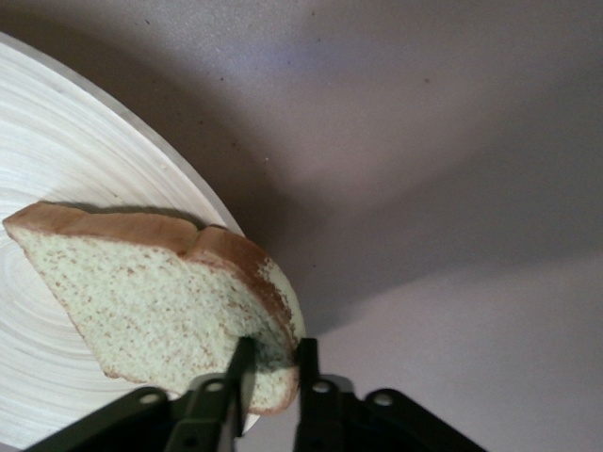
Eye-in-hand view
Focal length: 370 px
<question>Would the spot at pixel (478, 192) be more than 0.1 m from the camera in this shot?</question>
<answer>yes</answer>
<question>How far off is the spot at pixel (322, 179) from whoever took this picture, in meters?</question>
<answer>0.174 m</answer>
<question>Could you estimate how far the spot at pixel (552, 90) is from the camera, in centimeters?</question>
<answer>14.2 cm</answer>
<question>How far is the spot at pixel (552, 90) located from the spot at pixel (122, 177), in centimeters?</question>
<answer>17.8 cm</answer>
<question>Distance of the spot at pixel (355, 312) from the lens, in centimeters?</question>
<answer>21.4 cm</answer>
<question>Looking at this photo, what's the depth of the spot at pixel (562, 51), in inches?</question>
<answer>5.3 in</answer>
